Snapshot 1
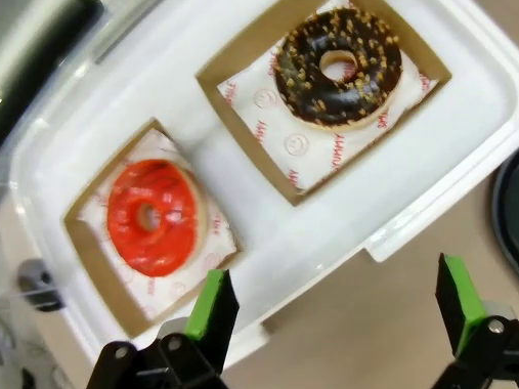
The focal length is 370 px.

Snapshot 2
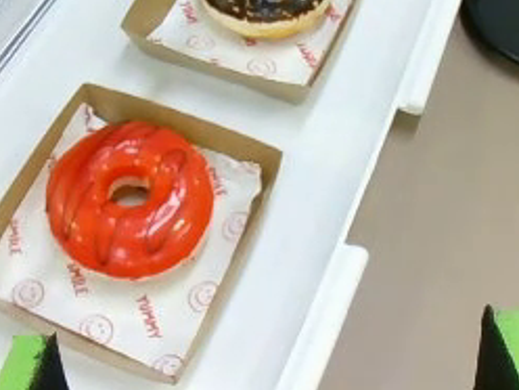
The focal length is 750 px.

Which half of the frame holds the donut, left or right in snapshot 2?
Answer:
left
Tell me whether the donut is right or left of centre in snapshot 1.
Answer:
right
